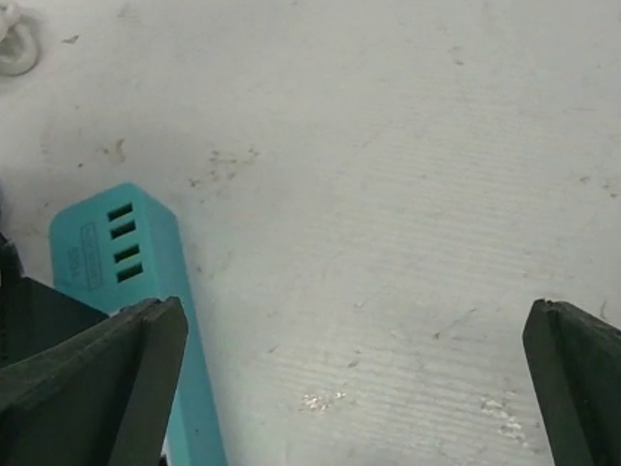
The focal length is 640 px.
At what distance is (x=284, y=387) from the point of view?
0.877 feet

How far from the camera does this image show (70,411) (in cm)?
9.8

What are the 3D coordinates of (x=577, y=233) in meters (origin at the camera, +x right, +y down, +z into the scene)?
(0.111, 0.000, 0.253)

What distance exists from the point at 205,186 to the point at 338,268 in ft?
0.281

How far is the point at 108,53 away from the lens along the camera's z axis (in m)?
0.383

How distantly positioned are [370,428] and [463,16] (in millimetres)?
205

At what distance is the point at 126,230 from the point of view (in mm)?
292

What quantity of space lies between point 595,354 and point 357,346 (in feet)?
0.538

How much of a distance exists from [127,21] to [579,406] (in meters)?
0.356

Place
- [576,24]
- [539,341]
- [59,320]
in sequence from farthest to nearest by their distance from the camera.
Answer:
1. [576,24]
2. [59,320]
3. [539,341]

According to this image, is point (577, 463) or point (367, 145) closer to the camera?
point (577, 463)

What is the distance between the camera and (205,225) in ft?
1.026

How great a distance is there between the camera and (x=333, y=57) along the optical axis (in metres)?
0.330

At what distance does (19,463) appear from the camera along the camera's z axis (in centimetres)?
8.3

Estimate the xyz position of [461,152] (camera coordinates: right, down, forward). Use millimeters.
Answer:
(69, -37, 285)

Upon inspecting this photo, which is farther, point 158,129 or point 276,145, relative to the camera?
point 158,129

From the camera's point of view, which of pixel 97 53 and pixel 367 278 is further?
pixel 97 53

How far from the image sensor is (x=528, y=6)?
0.306m

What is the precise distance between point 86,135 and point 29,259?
0.075m

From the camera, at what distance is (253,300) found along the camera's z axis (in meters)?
0.288

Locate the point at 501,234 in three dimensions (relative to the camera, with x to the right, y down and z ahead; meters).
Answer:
(0.081, 0.001, 0.263)

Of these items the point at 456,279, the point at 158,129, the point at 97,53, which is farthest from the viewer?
the point at 97,53

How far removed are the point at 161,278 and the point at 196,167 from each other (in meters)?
0.074
